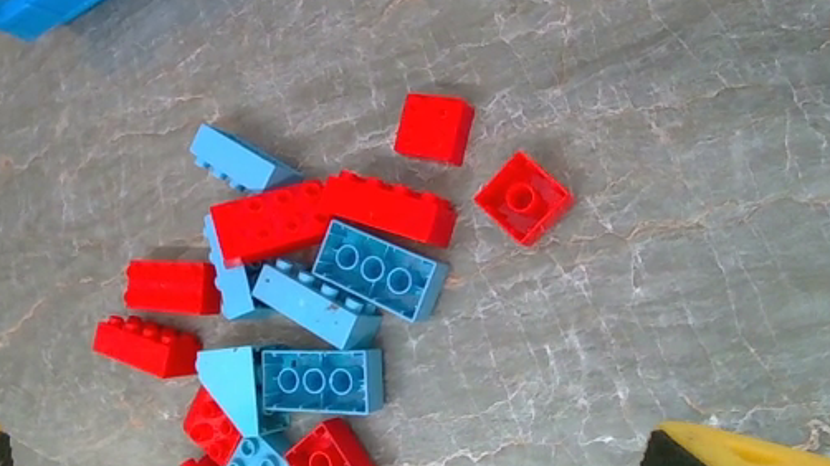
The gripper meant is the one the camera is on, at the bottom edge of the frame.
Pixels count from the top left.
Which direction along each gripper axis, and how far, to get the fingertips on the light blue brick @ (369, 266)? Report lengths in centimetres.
2.4 centimetres to the right, 10.2 centimetres down and 22.0 centimetres forward
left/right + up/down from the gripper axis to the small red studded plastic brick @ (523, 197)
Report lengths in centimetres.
9.3 centimetres to the right and 5.5 centimetres down
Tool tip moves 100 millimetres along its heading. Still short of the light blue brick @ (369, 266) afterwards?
yes
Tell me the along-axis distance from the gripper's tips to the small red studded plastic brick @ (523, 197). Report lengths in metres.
0.205 metres
